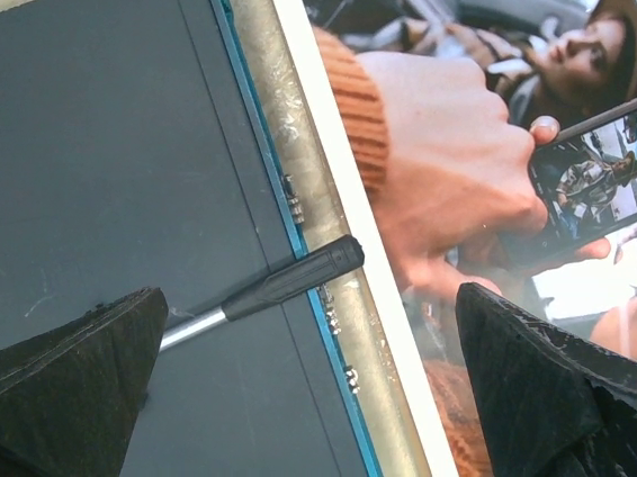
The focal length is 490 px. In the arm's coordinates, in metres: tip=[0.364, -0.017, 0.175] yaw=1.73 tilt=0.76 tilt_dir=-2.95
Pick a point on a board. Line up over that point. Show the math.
Board: at (54, 162)
Spot straight below the gripper: (326, 243)
Offset right in the picture ≈ -0.148 m
Offset up in the picture ≈ 0.042 m
Picture right, in the arm's axes = (cos(yaw), sin(yaw)) = (cos(1.73), sin(1.73)) = (-0.159, 0.987)
Picture up, in the arm's axes = (-sin(yaw), cos(yaw)) = (-0.987, -0.159)
Move = offset right × picture right + offset up × picture up = -0.148 × (-0.159, 0.987) + 0.042 × (-0.987, -0.159) = (-0.018, -0.153) m
New position = tip + move = (0.364, -0.017) + (-0.018, -0.153) = (0.346, -0.170) m
Length of the move = √((-0.018)² + (-0.153)²) = 0.154 m
Lined up to begin with (within 0.02 m)? 0.154 ≥ 0.02, so no
